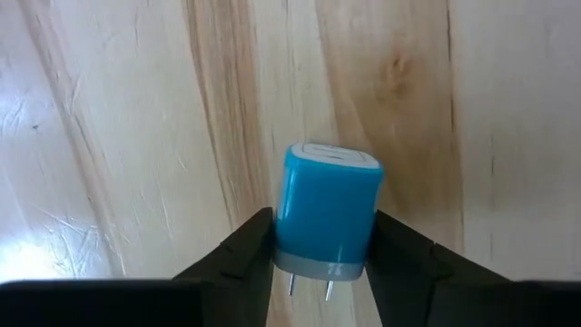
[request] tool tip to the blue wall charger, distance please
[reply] roughly 33 mm
